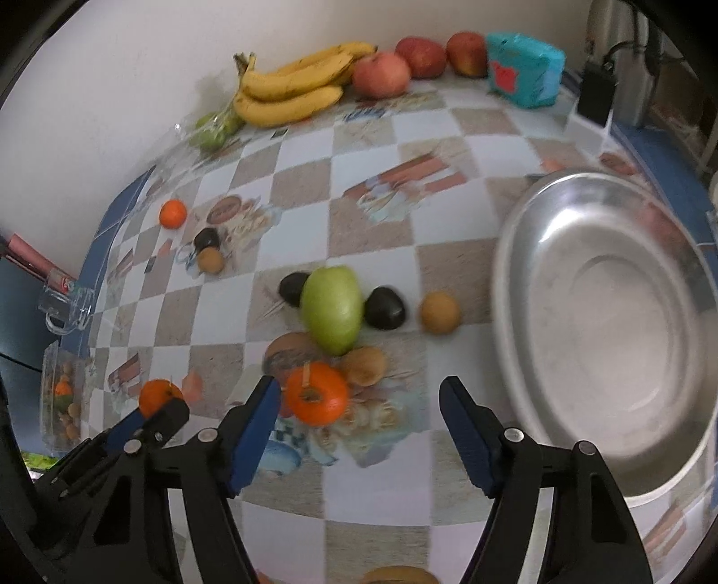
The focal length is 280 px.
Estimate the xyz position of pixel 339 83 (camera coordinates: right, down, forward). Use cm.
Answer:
(-2.4, -30.6, 28.1)

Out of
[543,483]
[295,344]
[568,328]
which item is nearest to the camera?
[543,483]

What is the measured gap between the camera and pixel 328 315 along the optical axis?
15.0 cm

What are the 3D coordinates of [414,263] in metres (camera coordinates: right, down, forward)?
(0.039, -0.031, 0.184)

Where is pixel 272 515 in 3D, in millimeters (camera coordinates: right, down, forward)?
(-59, 143, 144)

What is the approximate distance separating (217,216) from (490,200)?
27.5cm

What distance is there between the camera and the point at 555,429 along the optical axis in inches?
4.49

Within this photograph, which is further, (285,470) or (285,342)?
(285,342)

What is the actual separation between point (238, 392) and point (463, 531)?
7.09 inches

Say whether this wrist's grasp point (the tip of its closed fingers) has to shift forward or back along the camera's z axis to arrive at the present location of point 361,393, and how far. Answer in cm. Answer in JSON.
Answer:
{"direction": "forward", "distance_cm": 3.3}

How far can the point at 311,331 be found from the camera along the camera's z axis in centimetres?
15.8

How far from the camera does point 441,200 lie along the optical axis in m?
0.195

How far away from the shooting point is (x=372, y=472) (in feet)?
0.468

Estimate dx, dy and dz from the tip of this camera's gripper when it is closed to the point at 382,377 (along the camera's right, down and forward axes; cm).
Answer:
(1.4, 0.5, 3.3)

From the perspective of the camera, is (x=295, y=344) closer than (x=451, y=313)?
No

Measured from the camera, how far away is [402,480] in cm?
13.6

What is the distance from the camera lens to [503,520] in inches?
1.59

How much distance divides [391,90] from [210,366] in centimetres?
35.4

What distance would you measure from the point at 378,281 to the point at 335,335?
54 millimetres

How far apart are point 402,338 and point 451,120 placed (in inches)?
9.24

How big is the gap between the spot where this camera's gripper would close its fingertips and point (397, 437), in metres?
0.048

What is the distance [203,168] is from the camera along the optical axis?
1.074 feet

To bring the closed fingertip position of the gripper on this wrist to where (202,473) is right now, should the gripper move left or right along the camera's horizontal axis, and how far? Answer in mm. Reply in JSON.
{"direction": "left", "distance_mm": 42}

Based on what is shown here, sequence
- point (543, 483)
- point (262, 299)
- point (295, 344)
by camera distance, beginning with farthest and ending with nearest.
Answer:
point (262, 299), point (295, 344), point (543, 483)

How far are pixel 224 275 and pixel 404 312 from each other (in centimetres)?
16.9

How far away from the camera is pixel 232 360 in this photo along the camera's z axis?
19.6cm

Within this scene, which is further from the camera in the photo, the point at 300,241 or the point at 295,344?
the point at 300,241
